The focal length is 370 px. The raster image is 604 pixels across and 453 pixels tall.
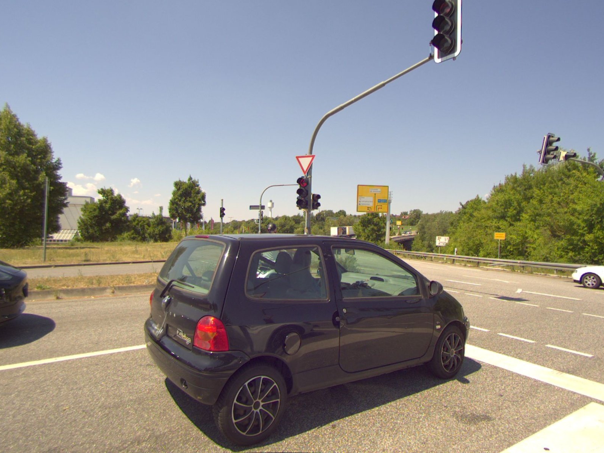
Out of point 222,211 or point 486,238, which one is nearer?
point 222,211

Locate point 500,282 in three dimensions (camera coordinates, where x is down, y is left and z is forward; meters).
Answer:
(1.95, -7.13, 13.75)

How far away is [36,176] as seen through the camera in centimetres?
2142

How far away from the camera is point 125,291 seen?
7467 mm

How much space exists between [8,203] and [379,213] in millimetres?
50239

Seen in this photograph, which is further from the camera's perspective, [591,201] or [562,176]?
[562,176]

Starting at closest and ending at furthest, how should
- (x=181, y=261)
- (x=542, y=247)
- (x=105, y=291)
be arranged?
(x=181, y=261) → (x=105, y=291) → (x=542, y=247)

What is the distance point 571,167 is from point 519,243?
7699mm

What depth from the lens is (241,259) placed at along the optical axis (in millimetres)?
2696

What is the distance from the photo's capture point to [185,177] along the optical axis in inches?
1743

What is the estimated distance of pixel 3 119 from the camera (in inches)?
829

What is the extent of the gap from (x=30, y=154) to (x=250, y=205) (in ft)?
55.0

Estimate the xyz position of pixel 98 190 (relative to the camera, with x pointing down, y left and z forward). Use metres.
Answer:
(-3.84, 22.45, 39.93)

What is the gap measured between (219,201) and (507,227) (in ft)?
102

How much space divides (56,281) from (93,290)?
80 centimetres

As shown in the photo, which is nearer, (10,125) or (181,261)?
(181,261)

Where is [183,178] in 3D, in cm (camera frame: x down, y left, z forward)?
(-564, 1454, 4487)

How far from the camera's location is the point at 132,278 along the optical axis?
8387 millimetres

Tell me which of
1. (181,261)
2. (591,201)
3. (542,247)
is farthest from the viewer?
(542,247)

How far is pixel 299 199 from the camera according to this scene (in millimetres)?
13999

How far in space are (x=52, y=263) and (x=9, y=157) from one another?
40.4ft

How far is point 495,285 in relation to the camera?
12564 mm

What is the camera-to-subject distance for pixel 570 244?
97.9 ft
